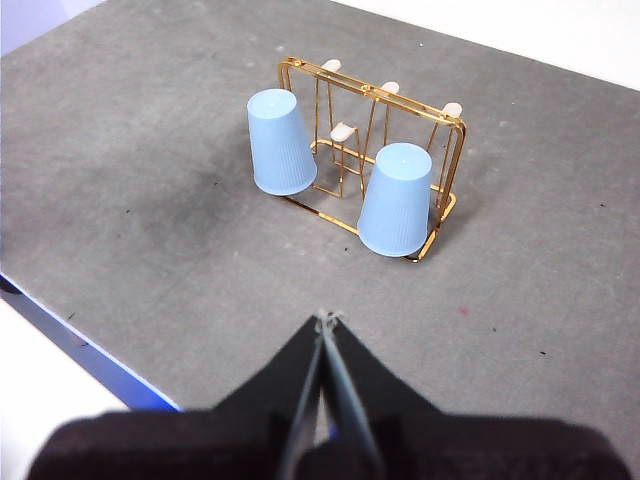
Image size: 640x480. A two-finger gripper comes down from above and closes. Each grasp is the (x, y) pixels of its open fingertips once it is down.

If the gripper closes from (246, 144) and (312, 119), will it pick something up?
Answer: Yes

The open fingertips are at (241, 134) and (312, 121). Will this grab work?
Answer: Yes

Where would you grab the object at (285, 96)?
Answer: [[241, 135], [313, 126]]

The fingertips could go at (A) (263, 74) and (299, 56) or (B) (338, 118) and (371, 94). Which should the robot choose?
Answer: B

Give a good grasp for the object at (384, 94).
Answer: [[354, 117], [372, 102]]

